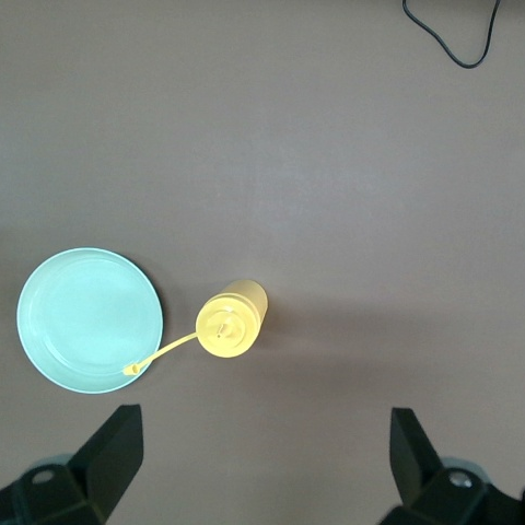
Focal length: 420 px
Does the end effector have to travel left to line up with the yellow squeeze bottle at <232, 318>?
yes

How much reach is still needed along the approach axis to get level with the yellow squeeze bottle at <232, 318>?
~9.8 in

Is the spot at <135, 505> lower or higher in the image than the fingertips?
lower

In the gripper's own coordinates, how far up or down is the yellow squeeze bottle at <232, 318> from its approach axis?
0.9 in down

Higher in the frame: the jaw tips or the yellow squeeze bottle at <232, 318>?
the yellow squeeze bottle at <232, 318>

